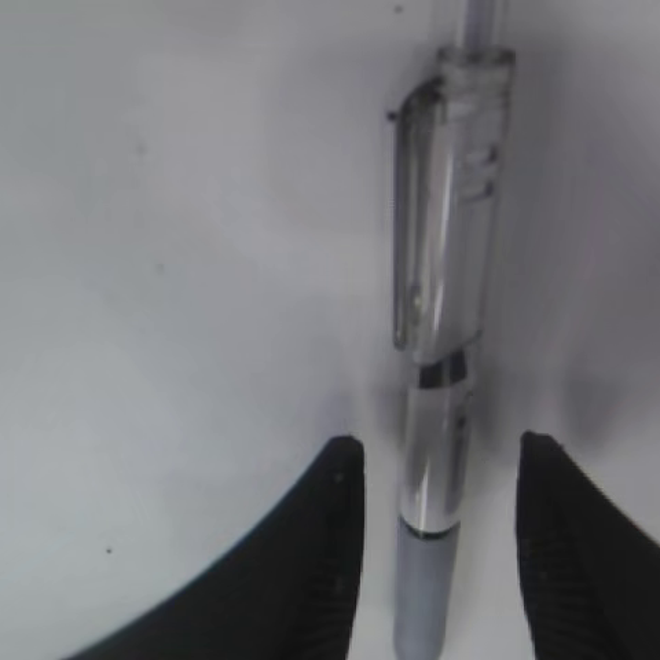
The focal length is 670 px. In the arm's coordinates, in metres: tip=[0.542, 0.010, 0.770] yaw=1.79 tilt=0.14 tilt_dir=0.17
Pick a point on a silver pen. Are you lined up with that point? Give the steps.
Silver pen: at (453, 116)
Spot straight below the gripper: (440, 486)
Error right in the image ≈ 0.000 m
Error up in the image ≈ 0.065 m
Image right, in the arm's axes = (cos(yaw), sin(yaw)) = (cos(1.79), sin(1.79)) = (-0.217, 0.976)
Image up, in the arm's axes = (-sin(yaw), cos(yaw)) = (-0.976, -0.217)
Move = error right × image right + error up × image up = 0.000 × (-0.217, 0.976) + 0.065 × (-0.976, -0.217) = (-0.063, -0.014) m
Goal = tip + move = (0.542, 0.010) + (-0.063, -0.014) = (0.479, -0.004) m
Length of the move = √((-0.063)² + (-0.014)²) = 0.065 m
Lined up (within 0.02 m)? 0.065 ≥ 0.02, so no
